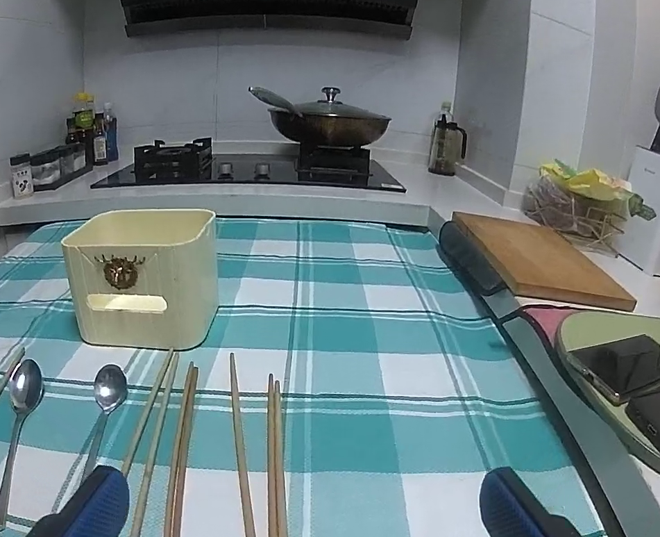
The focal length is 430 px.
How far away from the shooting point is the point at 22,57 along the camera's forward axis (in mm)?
829

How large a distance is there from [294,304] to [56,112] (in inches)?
42.57

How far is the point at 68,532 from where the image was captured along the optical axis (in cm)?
6.5

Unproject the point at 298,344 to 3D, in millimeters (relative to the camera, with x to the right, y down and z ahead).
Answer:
(-36, 86, 473)

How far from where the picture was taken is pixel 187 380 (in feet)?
1.285

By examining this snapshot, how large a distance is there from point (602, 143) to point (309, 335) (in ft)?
2.862

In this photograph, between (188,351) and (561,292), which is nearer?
(188,351)

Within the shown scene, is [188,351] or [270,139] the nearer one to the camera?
[188,351]

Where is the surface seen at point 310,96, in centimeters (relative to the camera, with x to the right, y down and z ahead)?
(-5.6, -57.1, 133.1)

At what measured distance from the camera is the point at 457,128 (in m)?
1.240

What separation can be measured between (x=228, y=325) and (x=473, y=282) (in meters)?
0.360

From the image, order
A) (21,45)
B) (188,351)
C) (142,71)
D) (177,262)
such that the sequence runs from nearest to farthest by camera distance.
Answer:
1. (177,262)
2. (188,351)
3. (21,45)
4. (142,71)

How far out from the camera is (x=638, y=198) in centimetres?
71.3

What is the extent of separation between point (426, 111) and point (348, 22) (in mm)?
397

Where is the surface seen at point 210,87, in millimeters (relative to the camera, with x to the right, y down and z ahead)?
(-379, -615, 1291)

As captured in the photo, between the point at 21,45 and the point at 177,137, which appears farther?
the point at 177,137

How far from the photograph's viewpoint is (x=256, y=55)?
126.2 centimetres

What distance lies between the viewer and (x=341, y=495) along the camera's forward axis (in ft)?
0.947

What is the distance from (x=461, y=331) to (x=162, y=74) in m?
1.261

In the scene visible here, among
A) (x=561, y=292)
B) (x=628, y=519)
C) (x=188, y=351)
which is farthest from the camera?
(x=561, y=292)

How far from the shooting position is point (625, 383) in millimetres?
309

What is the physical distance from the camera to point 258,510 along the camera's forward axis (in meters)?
0.269

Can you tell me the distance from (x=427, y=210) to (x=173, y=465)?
0.738 meters
